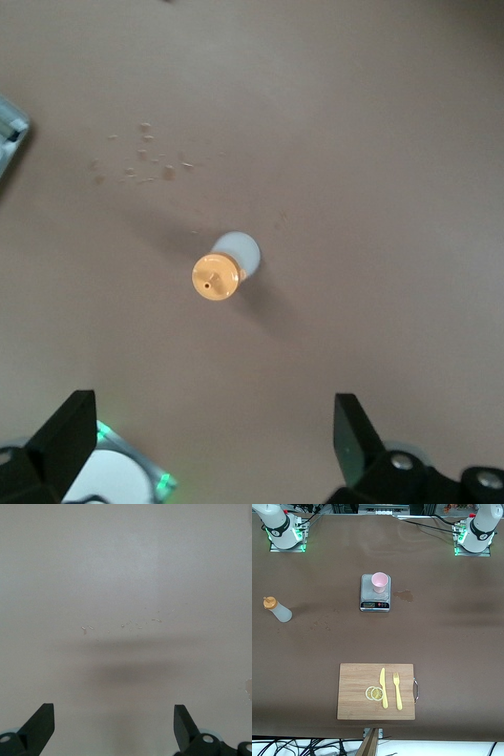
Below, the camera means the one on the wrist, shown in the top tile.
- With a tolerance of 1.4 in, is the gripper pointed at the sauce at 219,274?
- Yep
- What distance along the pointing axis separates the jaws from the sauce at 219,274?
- 28.0 cm
